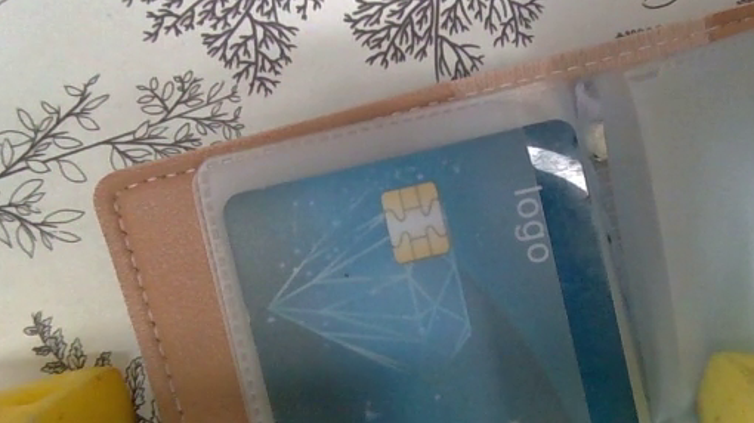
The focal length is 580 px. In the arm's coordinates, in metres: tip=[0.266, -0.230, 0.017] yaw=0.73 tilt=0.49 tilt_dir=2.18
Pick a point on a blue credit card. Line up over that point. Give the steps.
Blue credit card: pixel (411, 355)
Going straight down, the gripper lands at: (412, 389)
Gap right in the picture ≈ 0.000 m
Gap up in the picture ≈ 0.007 m
Picture right, in the arm's axes = (cos(yaw), sin(yaw)) = (cos(0.73), sin(0.73)) = (0.745, 0.667)
Picture up, in the arm's axes = (-sin(yaw), cos(yaw)) = (-0.667, 0.745)
Move = gap right × picture right + gap up × picture up = 0.000 × (0.745, 0.667) + 0.007 × (-0.667, 0.745) = (-0.005, 0.005) m
New position = tip + move = (0.266, -0.230) + (-0.005, 0.005) = (0.261, -0.225) m
Distance to move = √((-0.005)² + 0.005²) = 0.007 m
Lined up to begin with (within 0.02 m)? 0.007 < 0.02, so yes
